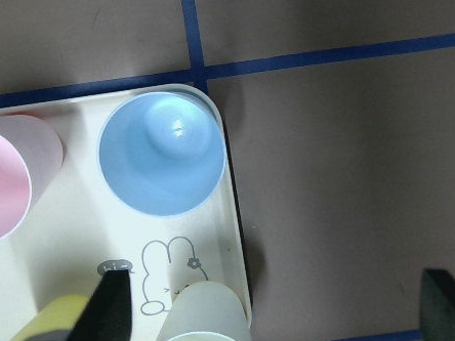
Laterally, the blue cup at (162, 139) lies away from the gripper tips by 7.6cm left.
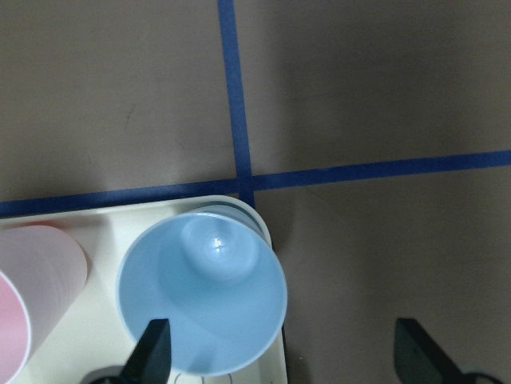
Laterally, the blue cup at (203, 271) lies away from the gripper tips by 5.0cm left.
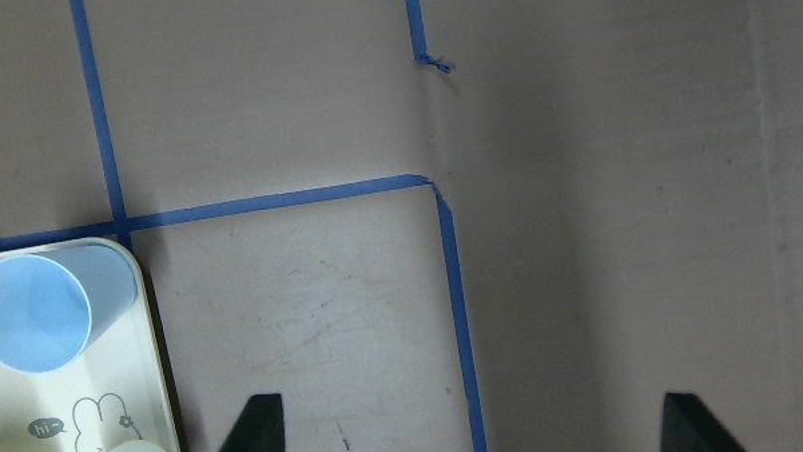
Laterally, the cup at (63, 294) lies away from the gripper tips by 28.8cm left.
